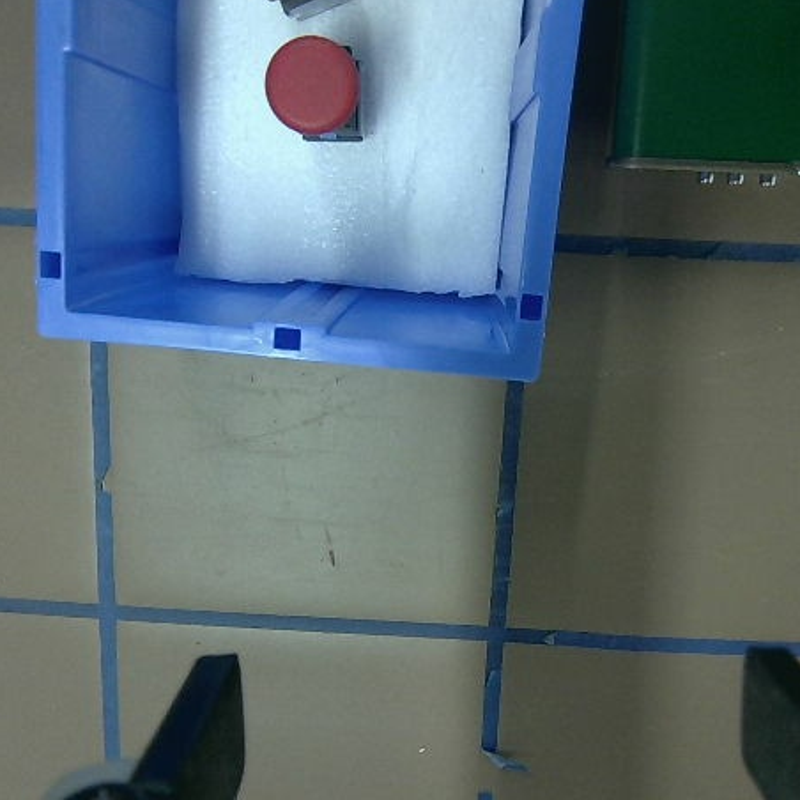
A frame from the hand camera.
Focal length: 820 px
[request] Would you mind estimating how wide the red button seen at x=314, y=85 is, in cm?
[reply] 3.8
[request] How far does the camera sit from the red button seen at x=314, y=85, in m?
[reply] 0.332
